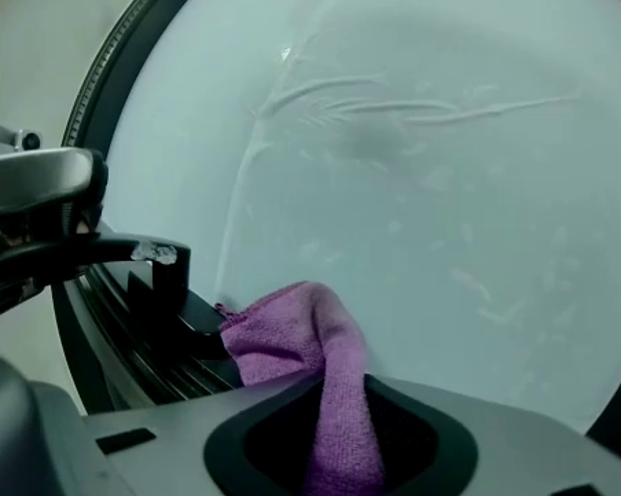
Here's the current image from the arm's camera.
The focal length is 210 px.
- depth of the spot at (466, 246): 10 centimetres.
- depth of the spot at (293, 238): 15 centimetres.
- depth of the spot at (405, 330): 12 centimetres.
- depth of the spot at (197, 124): 20 centimetres.
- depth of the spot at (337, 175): 14 centimetres.
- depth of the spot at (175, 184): 21 centimetres.
